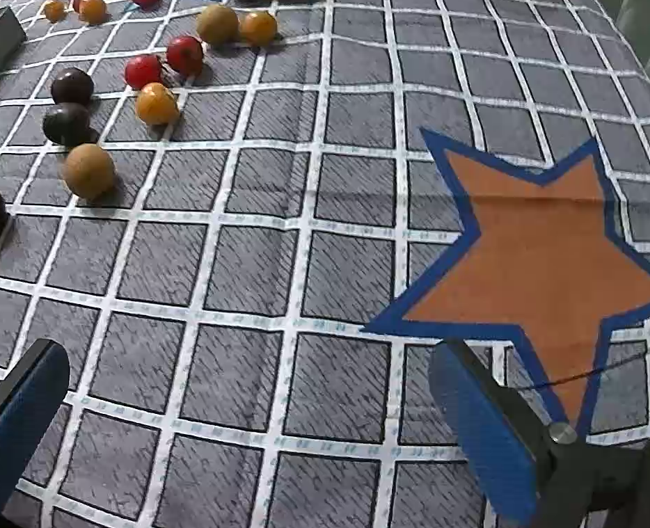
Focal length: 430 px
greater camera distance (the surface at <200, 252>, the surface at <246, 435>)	surface at <200, 252>
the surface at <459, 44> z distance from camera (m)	0.23
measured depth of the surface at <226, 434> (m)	0.14
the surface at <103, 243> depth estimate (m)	0.17
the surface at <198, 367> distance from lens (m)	0.15
